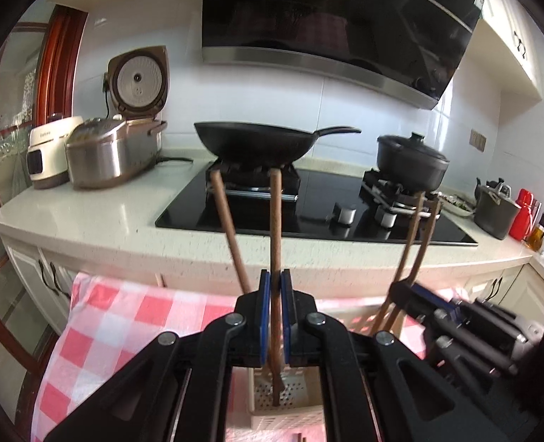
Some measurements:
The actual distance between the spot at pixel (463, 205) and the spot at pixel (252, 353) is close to 1036 millimeters.
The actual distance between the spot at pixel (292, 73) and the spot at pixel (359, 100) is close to 282 millimeters.
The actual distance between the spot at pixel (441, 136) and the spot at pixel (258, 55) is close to 915 millimeters.
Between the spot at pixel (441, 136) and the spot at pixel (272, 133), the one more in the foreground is the spot at pixel (272, 133).
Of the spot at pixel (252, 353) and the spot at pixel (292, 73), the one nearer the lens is the spot at pixel (252, 353).
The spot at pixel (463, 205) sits 674 millimeters from the camera.
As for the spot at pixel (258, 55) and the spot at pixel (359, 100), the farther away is the spot at pixel (359, 100).
